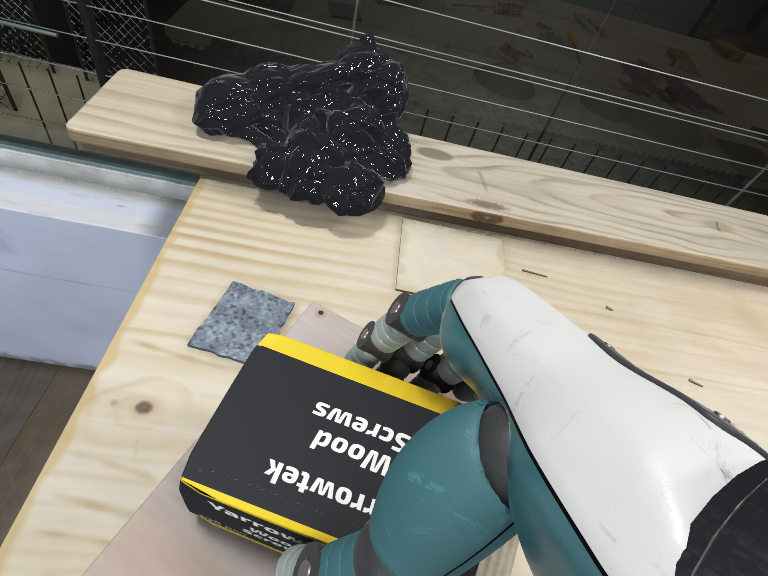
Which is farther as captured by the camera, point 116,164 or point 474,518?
point 116,164

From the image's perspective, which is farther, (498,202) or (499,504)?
(498,202)

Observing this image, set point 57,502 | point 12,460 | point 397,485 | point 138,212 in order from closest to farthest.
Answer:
point 397,485 < point 57,502 < point 138,212 < point 12,460

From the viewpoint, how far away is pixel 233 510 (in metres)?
0.156

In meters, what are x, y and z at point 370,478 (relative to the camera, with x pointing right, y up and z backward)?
(-0.005, -0.071, -0.167)

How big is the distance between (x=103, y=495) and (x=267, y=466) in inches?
11.73

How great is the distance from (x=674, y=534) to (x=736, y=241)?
87.9 centimetres

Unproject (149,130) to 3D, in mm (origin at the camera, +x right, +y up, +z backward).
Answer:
(-319, 214, -605)

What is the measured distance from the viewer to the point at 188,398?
16.98 inches

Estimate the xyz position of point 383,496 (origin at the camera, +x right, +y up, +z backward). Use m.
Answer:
(0.000, -0.050, -0.106)

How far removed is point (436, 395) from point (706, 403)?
0.542m

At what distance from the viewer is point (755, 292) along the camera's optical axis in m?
0.734

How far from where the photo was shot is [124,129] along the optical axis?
0.595 metres

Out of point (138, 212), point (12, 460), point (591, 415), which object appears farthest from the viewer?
point (12, 460)

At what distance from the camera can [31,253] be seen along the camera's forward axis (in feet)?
3.127

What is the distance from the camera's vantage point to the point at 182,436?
1.340 feet

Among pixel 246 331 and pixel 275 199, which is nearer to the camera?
pixel 246 331

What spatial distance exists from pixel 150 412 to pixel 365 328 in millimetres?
312

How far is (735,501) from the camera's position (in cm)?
6.0

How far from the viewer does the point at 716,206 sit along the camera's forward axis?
0.801 metres

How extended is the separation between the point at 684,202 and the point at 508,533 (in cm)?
88.1

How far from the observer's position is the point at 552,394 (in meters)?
0.085
